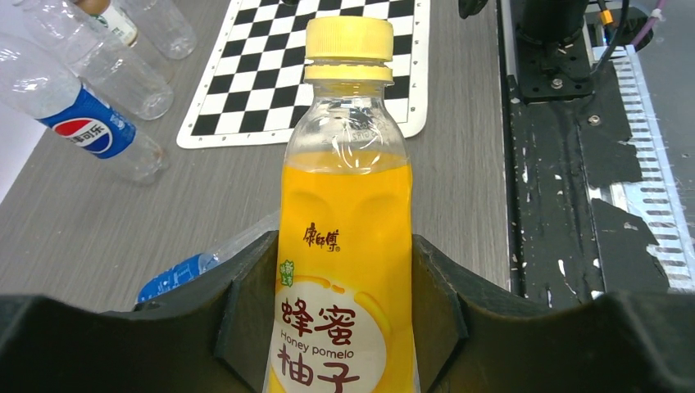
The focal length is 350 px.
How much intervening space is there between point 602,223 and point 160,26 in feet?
2.064

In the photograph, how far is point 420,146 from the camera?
1.288ft

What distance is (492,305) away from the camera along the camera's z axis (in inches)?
2.79

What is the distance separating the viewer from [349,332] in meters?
0.119

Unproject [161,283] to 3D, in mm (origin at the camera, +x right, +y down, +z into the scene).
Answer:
(-174, 81, 330)

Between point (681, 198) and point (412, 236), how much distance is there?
314mm

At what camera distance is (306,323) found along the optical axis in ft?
0.399

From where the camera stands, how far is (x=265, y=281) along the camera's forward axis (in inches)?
4.65

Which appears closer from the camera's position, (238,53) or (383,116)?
(383,116)

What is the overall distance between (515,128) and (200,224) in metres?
0.370

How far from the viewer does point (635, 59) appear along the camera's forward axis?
1.224ft

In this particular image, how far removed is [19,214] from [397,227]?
627 mm

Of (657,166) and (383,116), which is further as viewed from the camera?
(657,166)

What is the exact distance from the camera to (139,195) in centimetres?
46.5

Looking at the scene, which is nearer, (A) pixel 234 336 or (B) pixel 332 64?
(A) pixel 234 336

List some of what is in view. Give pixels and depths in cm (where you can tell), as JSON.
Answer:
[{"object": "clear bottle", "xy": [87, 128]}, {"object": "juice bottle", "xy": [344, 270], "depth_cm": 11.5}]

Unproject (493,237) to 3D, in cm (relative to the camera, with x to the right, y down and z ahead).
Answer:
(13.7, 3.7, 33.0)

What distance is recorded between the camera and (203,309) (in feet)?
0.230
